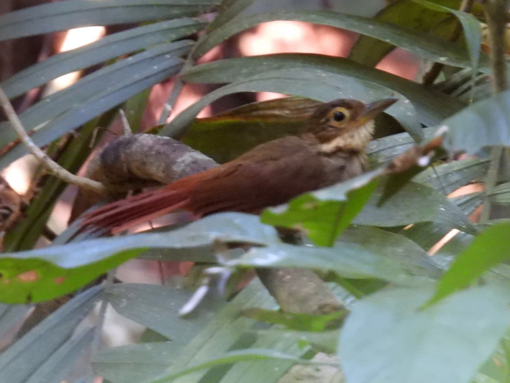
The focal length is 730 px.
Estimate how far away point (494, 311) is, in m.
0.206
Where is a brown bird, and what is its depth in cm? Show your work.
Position in the image: (262, 172)
Edges: (83, 228), (395, 100)
Span in the image = sqrt((395 - 83)^2 + (228 - 100)^2) = 337 px
Real span: about 17.8 cm
Depth = focal length * real span / span in the image = 730 * 17.8 / 337 = 38.6 cm
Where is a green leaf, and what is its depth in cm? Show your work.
Position in the image: (355, 25)
Edges: (210, 33), (485, 61)
Span in the image = sqrt((485 - 210)^2 + (61 - 33)^2) = 276 px
Real span: about 15.8 cm
Depth = focal length * real span / span in the image = 730 * 15.8 / 276 = 41.8 cm
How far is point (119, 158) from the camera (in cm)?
44.6
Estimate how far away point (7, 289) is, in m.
0.252
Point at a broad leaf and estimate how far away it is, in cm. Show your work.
Position in the image: (327, 64)
Edges: (186, 70), (462, 102)
Span in the image = sqrt((462 - 186)^2 + (102 - 70)^2) = 278 px
Real span: about 16.0 cm
Depth = focal length * real span / span in the image = 730 * 16.0 / 278 = 42.0 cm
